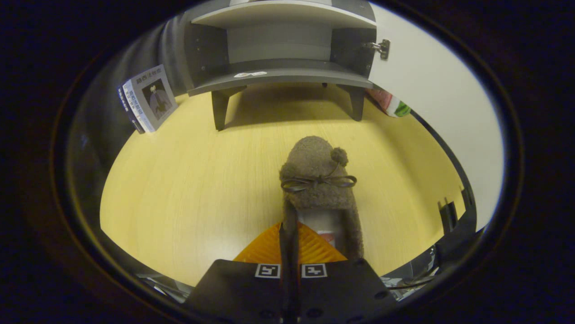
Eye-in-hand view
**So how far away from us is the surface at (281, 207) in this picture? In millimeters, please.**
Roughly 189 mm.

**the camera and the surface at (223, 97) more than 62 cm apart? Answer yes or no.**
No.

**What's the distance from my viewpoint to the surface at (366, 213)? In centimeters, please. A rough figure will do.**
Roughly 18 cm.

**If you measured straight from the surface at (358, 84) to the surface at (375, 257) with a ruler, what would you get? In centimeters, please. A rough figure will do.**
Roughly 34 cm.

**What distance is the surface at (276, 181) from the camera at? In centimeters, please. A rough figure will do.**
Roughly 22 cm.

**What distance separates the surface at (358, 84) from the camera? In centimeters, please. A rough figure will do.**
Roughly 23 cm.

